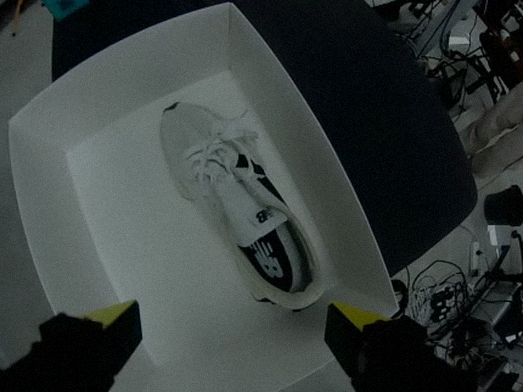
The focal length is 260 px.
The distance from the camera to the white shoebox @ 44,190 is 232 millimetres.
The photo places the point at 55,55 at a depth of 354 millimetres.
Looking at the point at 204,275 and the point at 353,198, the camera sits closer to the point at 353,198.
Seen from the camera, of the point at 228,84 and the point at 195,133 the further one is the point at 228,84.
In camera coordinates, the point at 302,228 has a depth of 261 millimetres.
